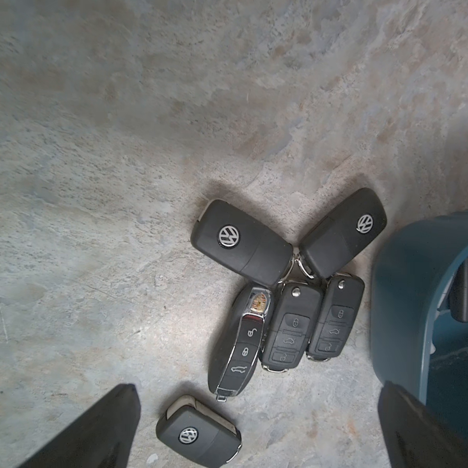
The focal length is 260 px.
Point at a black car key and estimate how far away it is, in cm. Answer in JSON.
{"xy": [232, 238], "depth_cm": 15.3}
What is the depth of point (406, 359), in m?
0.168
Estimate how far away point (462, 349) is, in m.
0.256
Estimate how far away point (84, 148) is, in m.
0.136
